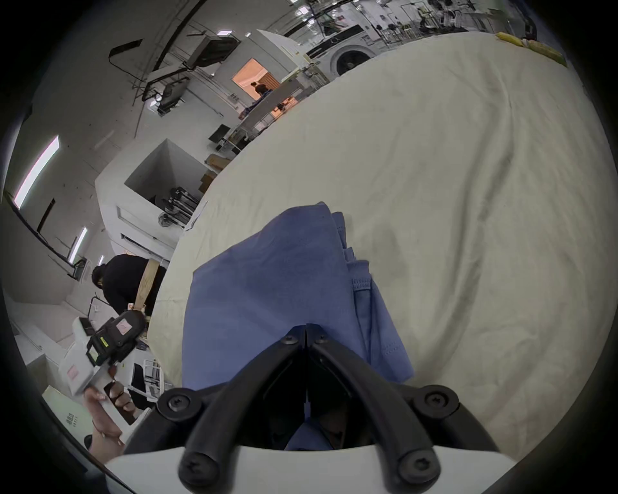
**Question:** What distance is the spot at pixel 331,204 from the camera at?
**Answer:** 183 millimeters.

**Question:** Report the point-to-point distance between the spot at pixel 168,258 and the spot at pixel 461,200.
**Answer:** 6142 millimeters.

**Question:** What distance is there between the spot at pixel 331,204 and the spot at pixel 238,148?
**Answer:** 6150 millimeters.

